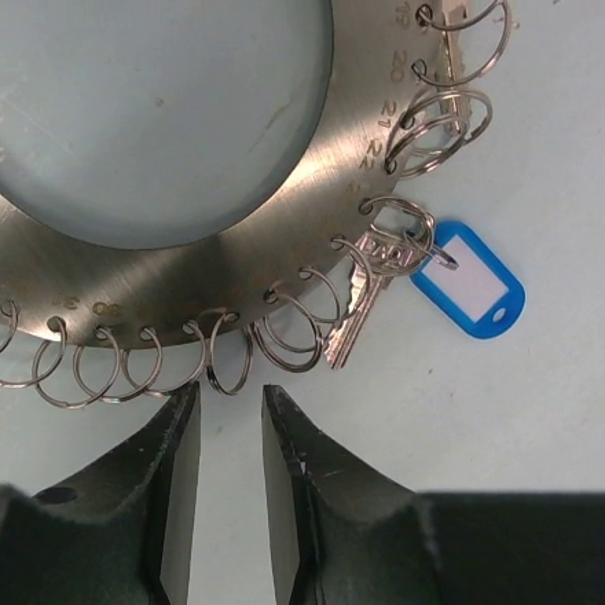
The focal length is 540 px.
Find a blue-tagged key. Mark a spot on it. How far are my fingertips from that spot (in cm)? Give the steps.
Where the fingertips would meet: at (230, 394), depth: about 14.9 cm
Blue-tagged key: at (480, 294), depth: about 17.0 cm
Ahead = object depth - fingertip depth = 17.0 - 14.9 = 2.1 cm
Right of the fingertips: about 7.9 cm
Down from the fingertips: about -2.9 cm
Total distance = sqrt(ahead^2 + right^2 + down^2) = sqrt(2.1^2 + 7.9^2 + (-2.9)^2) = 8.7 cm
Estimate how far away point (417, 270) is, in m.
0.16
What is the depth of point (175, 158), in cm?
13.3
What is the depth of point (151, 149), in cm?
13.1
